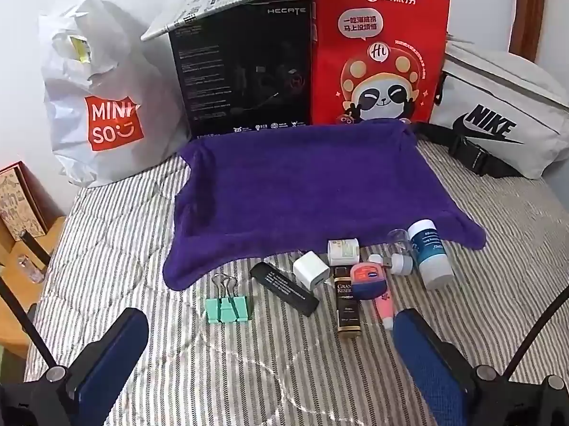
Question: Is the black box located at 243,63 positioned on the right or on the left of the blue-and-pink lip balm tin located at 368,277, as seen in the image?
Answer: left

Question: If the red paper bag located at 376,53 stays put, which way does the black box located at 243,63 go to reach it, right or left?
Answer: right

Question: In image coordinates, is the white Miniso bag located at 100,96 located right or left of the blue-and-pink lip balm tin located at 368,277?
Answer: left

Question: which direction does the grey Nike pouch have to move sideways to be centered in the pic?
Answer: left

Question: Does the white charger cube located at 310,270 measure wider than 5 centimeters?
Answer: No.

